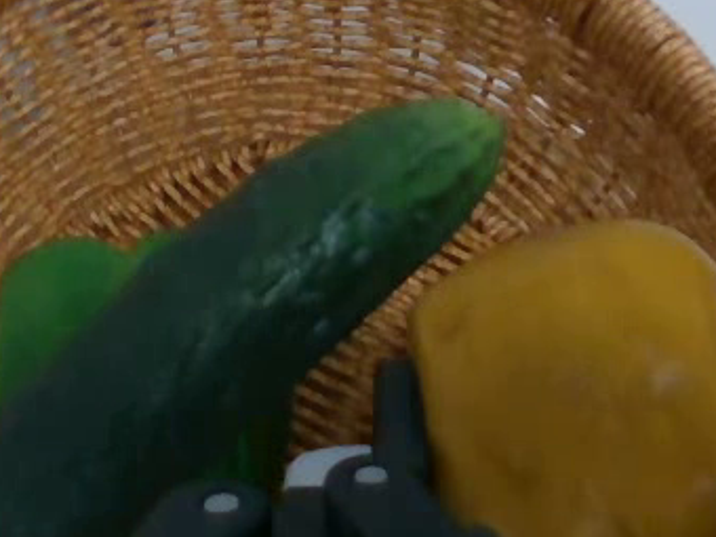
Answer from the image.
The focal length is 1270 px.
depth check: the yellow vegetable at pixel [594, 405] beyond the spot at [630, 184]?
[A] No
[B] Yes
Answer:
A
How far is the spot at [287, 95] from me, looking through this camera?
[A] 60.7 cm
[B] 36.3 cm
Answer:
B
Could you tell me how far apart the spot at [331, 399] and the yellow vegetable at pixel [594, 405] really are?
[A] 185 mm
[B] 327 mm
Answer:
A
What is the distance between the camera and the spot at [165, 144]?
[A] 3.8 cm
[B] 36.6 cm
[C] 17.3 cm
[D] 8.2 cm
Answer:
B
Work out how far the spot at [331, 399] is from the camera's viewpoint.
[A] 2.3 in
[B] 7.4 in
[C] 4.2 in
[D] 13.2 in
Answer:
D
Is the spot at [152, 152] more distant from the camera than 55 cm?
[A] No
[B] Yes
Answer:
A
